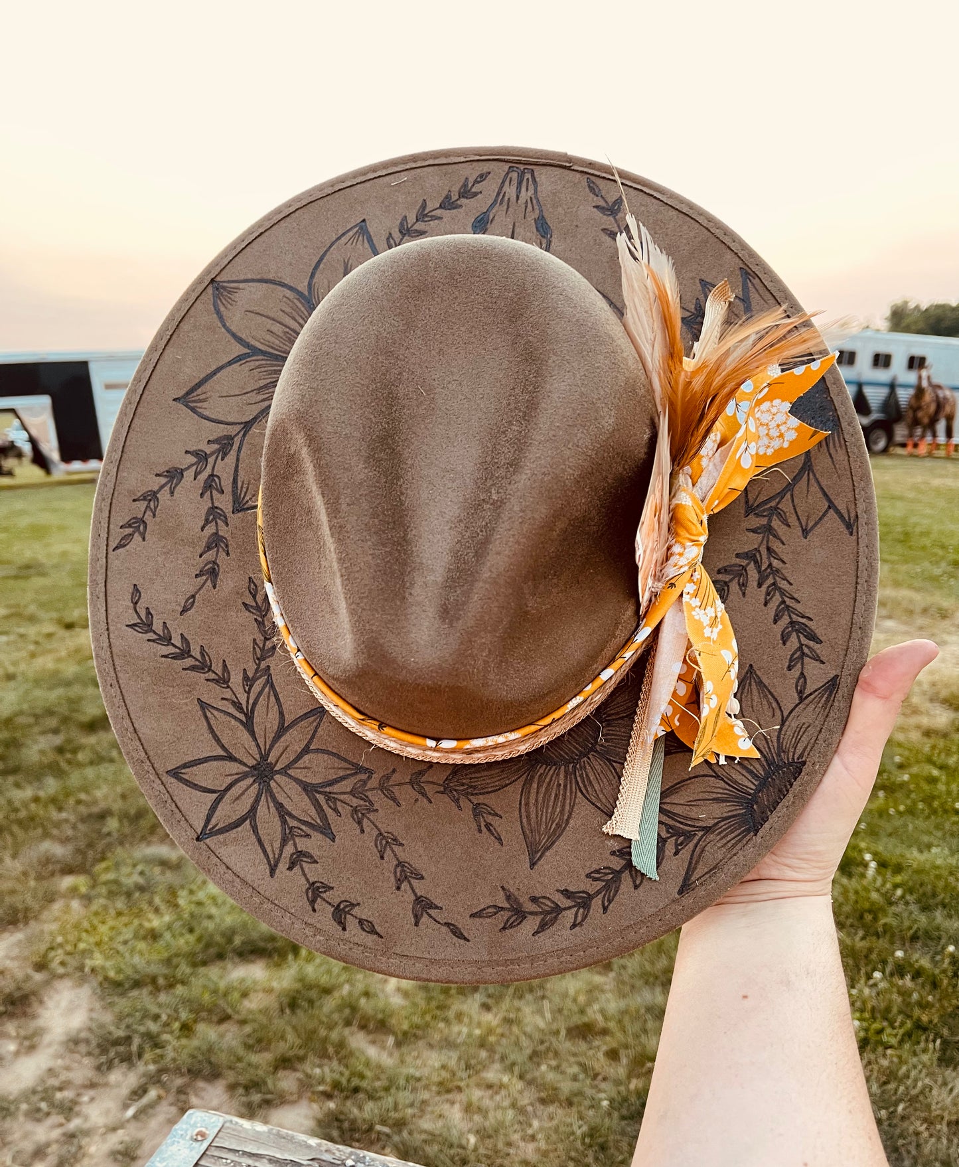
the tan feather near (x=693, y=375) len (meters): 0.187
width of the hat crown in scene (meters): 0.155
